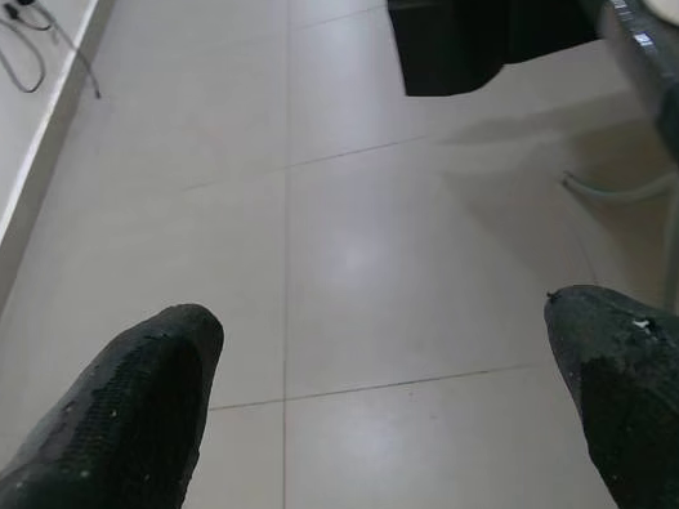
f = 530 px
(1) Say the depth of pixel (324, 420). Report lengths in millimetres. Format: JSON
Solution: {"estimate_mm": 856}
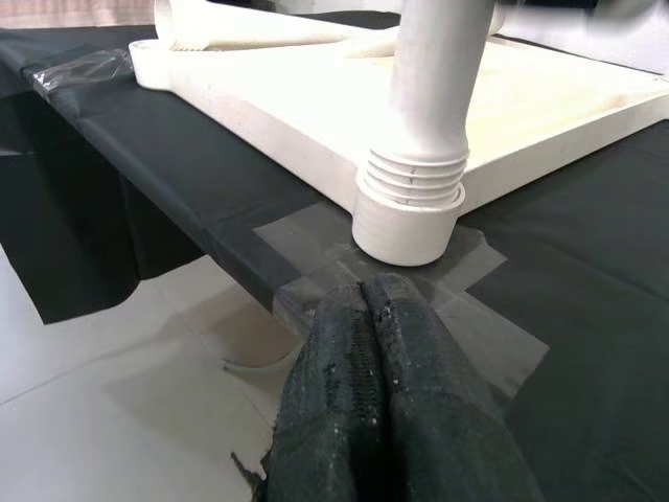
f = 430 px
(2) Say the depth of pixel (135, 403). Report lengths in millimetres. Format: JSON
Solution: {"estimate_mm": 872}
